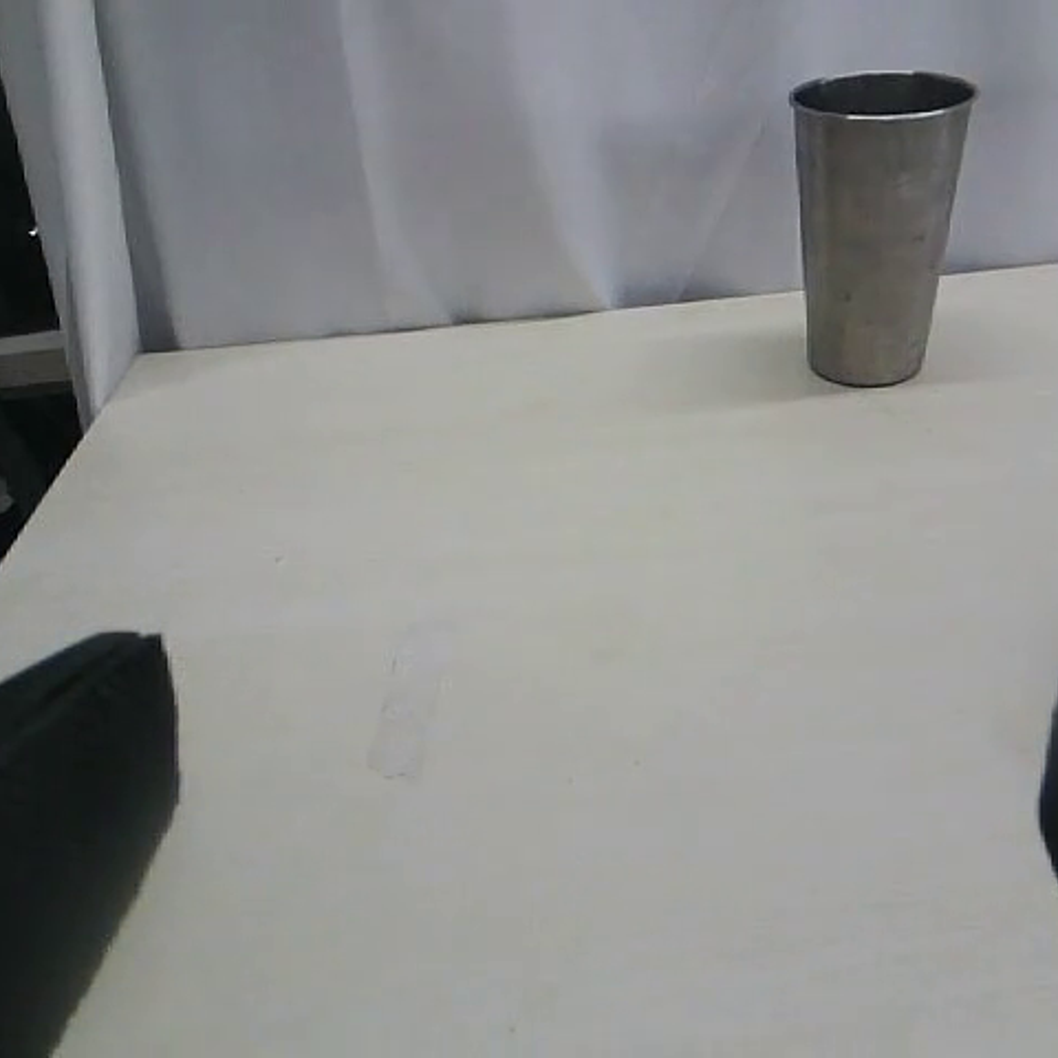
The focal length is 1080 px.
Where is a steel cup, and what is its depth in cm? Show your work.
Position in the image: (880, 223)
Endpoints: (882, 73), (882, 386)
Size in pixels = 386 - 73 = 313 px
Real size ~ 15.9 cm
Distance from the camera = focal length * real size / size in pixels = 1080 * 15.9 / 313 = 54.9 cm
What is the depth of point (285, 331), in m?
0.663
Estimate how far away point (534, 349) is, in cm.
63.5
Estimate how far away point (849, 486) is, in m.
0.485
